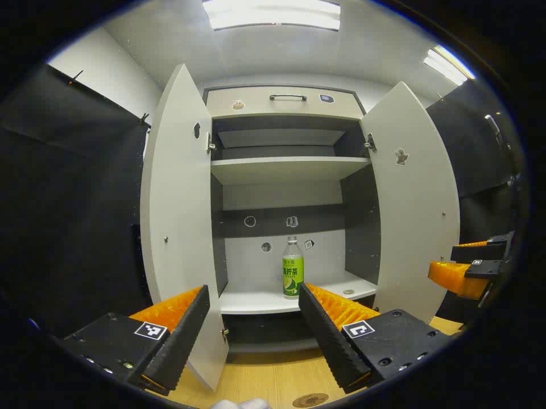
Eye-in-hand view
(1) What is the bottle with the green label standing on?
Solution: A white cabinet shelf
(2) Can you see whether the point near (288, 95) or pixel (242, 199) is farther from the camera?
Solution: pixel (242, 199)
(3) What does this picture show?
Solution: A fisheye view past gripper jaws with orange parts shows a pale cabinet with its doors open and a green-labelled bottle on a shelf.
(4) Compute the depth of pixel (179, 162) in camera coordinates. Roughly is fine. Write numbers in words.
Solution: two hundred forty-four millimetres
(5) what is distance of pixel (130, 103) to the camera
Roughly is fine. Write numbers in words.
Solution: nine hundred forty-seven millimetres
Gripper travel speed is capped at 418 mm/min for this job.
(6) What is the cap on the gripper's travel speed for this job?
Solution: 418 mm/min
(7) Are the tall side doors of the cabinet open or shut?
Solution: Open
